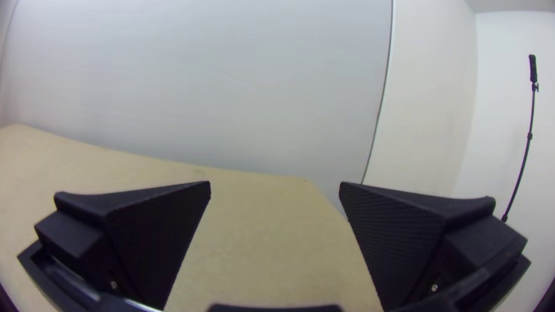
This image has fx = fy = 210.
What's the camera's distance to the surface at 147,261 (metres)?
0.054 m, roughly.
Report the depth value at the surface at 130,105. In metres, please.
0.492 m from the camera.
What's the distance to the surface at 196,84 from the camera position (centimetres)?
53.0 cm or so.
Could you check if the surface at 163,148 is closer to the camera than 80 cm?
yep
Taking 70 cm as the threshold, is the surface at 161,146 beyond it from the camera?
nope
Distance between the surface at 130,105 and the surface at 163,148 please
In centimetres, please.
I'd say 16.8 cm.
